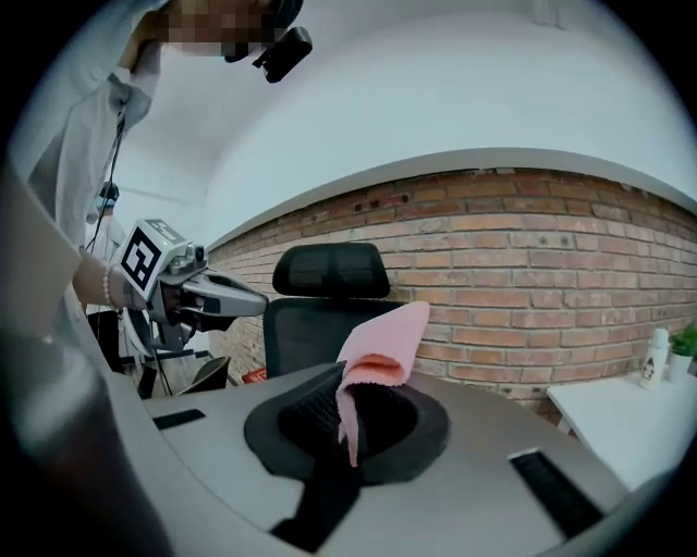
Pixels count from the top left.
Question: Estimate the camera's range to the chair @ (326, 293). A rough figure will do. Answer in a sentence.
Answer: The z-distance from the camera to the chair @ (326, 293) is 53 cm.

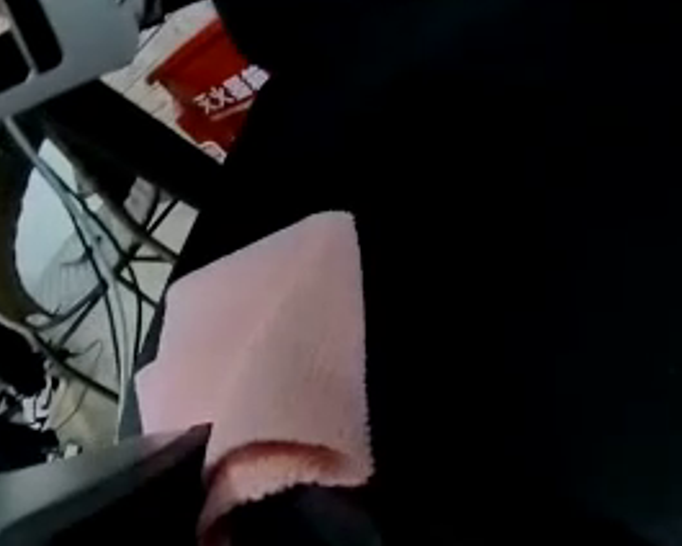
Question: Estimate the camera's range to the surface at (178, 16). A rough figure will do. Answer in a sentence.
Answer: The z-distance from the camera to the surface at (178, 16) is 76 cm.

